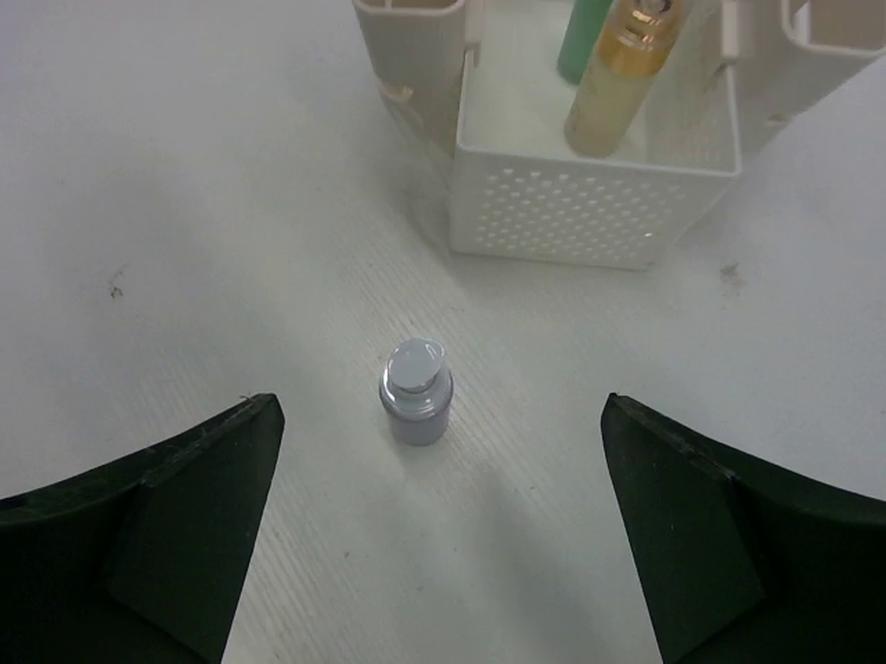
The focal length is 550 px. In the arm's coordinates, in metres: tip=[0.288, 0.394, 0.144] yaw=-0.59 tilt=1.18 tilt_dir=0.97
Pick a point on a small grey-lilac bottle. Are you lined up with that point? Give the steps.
Small grey-lilac bottle: at (417, 394)
Spot straight below the gripper: (433, 456)
Offset right in the picture ≈ -0.008 m
Offset up in the picture ≈ 0.013 m
Picture right, in the arm's axes = (cos(yaw), sin(yaw)) = (cos(-0.59), sin(-0.59)) = (0.831, -0.556)
Picture up, in the arm's axes = (-sin(yaw), cos(yaw)) = (0.556, 0.831)
Move = offset right × picture right + offset up × picture up = -0.008 × (0.831, -0.556) + 0.013 × (0.556, 0.831) = (0.001, 0.015) m
Goal = tip + move = (0.288, 0.394) + (0.001, 0.015) = (0.289, 0.409) m
Distance to move = √(0.001² + 0.015²) = 0.015 m
Lined up (within 0.02 m)? 0.015 < 0.02, so yes
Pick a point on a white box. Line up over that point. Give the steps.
White box: at (582, 208)
Spot straight below the gripper: (433, 456)
Offset right in the picture ≈ 0.068 m
Offset up in the picture ≈ 0.108 m
Picture right, in the arm's axes = (cos(yaw), sin(yaw)) = (cos(-0.59), sin(-0.59)) = (0.831, -0.556)
Picture up, in the arm's axes = (-sin(yaw), cos(yaw)) = (0.556, 0.831)
Move = offset right × picture right + offset up × picture up = 0.068 × (0.831, -0.556) + 0.108 × (0.556, 0.831) = (0.117, 0.052) m
Goal = tip + move = (0.288, 0.394) + (0.117, 0.052) = (0.405, 0.446) m
Distance to move = √(0.117² + 0.052²) = 0.128 m
Lined up before moving (within 0.02 m)? 0.128 ≥ 0.02, so no
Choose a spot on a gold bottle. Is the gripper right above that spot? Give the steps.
Gold bottle: at (616, 83)
Spot straight below the gripper: (433, 456)
Offset right in the picture ≈ 0.091 m
Offset up in the picture ≈ 0.179 m
Picture right, in the arm's axes = (cos(yaw), sin(yaw)) = (cos(-0.59), sin(-0.59)) = (0.831, -0.556)
Picture up, in the arm's axes = (-sin(yaw), cos(yaw)) = (0.556, 0.831)
Move = offset right × picture right + offset up × picture up = 0.091 × (0.831, -0.556) + 0.179 × (0.556, 0.831) = (0.175, 0.098) m
Goal = tip + move = (0.288, 0.394) + (0.175, 0.098) = (0.463, 0.492) m
Distance to move = √(0.175² + 0.098²) = 0.201 m
Lined up (within 0.02 m)? 0.201 ≥ 0.02, so no
